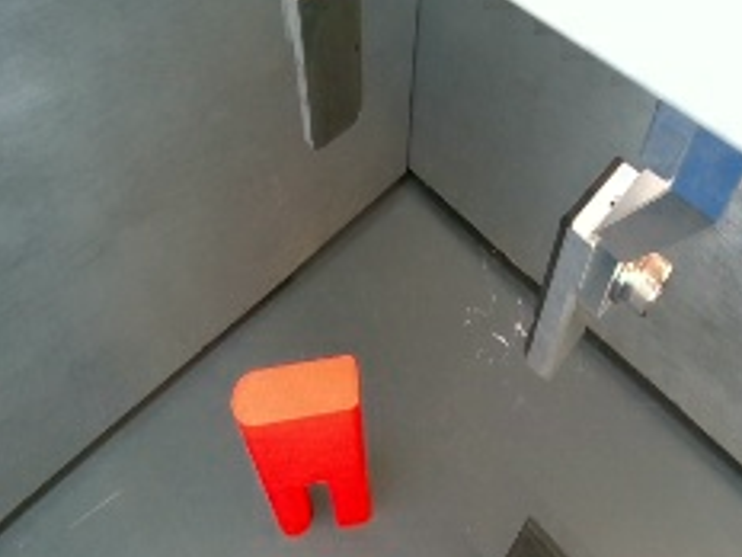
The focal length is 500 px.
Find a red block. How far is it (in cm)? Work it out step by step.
Location: (302, 424)
Endpoints: (250, 456), (363, 437)
Size in the image = sqrt((363 - 250)^2 + (456 - 437)^2) = 115 px
Physical size ≈ 5.0 cm
Distance = focal length * physical size / size in the image = 500 * 5.0 / 115 = 21.7 cm
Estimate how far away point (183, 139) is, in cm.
31.9
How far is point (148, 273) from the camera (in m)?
0.312
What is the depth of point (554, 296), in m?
0.121
